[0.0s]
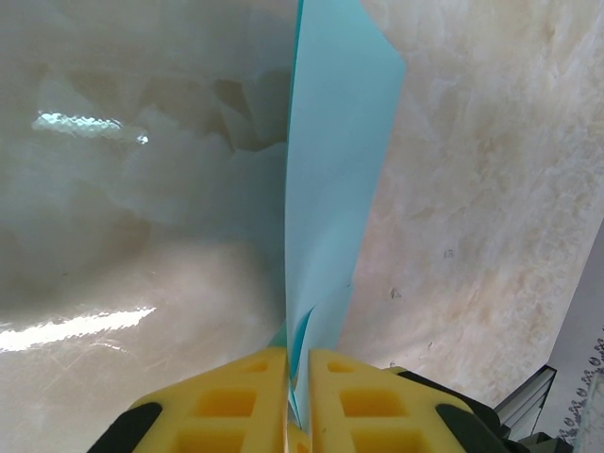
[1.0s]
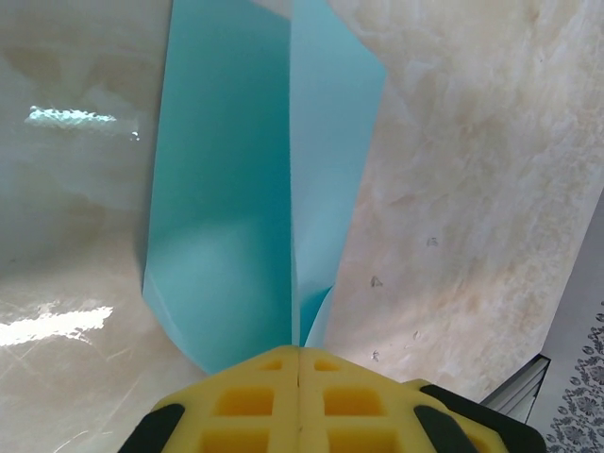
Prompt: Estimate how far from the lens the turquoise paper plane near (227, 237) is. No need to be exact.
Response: Roughly 130 mm from the viewpoint.

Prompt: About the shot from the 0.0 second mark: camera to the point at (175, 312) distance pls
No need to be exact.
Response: It's 120 mm away.

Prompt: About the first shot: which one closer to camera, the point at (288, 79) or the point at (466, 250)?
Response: Going with the point at (288, 79).

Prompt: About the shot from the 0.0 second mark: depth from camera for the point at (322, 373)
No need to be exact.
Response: Roughly 75 mm.

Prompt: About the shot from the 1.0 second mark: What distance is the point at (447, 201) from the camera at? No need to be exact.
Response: About 227 mm from the camera.

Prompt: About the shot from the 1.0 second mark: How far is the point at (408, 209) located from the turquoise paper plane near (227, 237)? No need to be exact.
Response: Around 112 mm.

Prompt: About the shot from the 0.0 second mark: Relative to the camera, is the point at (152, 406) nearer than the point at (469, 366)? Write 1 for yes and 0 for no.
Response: 1

